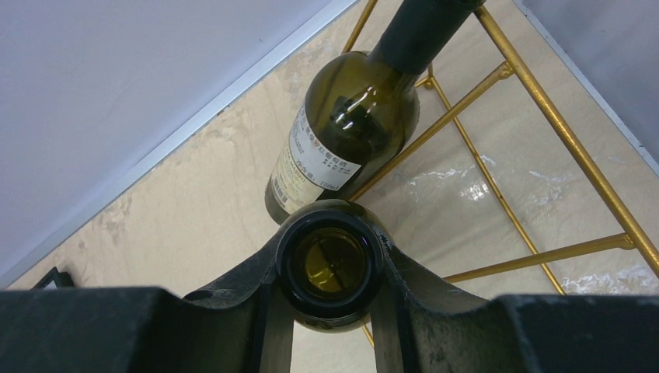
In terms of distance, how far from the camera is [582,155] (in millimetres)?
134

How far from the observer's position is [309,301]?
104mm

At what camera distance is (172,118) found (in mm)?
463

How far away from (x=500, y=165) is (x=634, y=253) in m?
0.13

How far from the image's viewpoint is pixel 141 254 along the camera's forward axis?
480 millimetres

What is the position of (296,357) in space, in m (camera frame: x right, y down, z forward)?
(-0.046, 0.196, 0.395)

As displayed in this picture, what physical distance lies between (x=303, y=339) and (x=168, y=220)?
9.72 inches

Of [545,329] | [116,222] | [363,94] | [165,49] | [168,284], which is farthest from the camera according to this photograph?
[116,222]

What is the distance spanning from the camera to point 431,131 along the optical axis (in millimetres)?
190

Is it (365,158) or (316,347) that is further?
(316,347)

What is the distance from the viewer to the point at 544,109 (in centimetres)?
13.9

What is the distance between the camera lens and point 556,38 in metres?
0.33

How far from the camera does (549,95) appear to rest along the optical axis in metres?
0.32

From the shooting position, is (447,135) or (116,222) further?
(116,222)

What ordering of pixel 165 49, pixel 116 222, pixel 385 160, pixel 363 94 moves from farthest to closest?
pixel 116 222 → pixel 165 49 → pixel 385 160 → pixel 363 94

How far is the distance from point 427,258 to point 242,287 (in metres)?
0.30

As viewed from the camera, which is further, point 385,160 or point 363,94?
point 385,160

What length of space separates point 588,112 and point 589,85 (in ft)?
0.09

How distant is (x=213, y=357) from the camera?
51 millimetres

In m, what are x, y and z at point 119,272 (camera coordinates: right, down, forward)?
(-0.319, 0.119, 0.492)

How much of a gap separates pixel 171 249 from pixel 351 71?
389mm

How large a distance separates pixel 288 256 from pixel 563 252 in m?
0.13

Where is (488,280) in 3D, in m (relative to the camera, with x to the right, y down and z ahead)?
(0.151, 0.089, 0.332)
